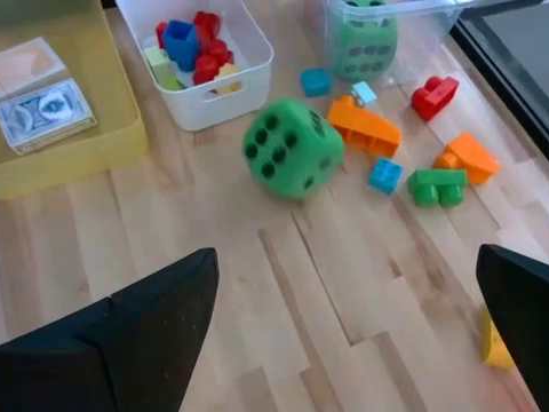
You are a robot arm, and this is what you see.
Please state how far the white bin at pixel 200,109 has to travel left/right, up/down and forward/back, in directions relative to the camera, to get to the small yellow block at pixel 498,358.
right: 31.9 cm, down: 26.6 cm, back: 6.0 cm
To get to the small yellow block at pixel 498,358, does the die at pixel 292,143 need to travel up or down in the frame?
down
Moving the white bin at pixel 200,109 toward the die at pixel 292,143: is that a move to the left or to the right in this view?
right
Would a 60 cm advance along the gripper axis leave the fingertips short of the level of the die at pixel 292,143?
no
